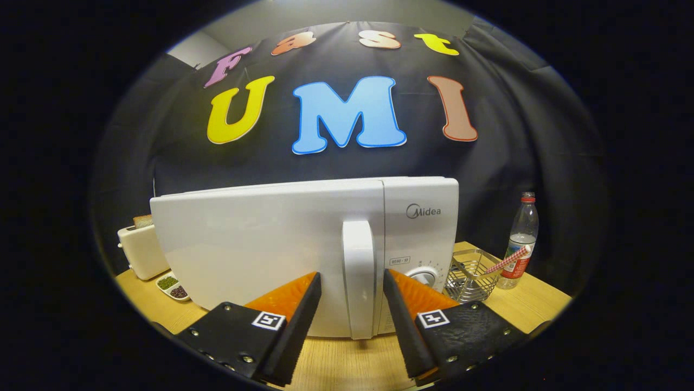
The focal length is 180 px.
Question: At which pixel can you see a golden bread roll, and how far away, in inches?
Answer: This image doesn't seem to have a golden bread roll in it.

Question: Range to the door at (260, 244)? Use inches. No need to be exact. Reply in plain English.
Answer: Maybe 5 inches.

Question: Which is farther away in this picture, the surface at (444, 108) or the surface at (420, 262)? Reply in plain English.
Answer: The surface at (444, 108) lies farther out.

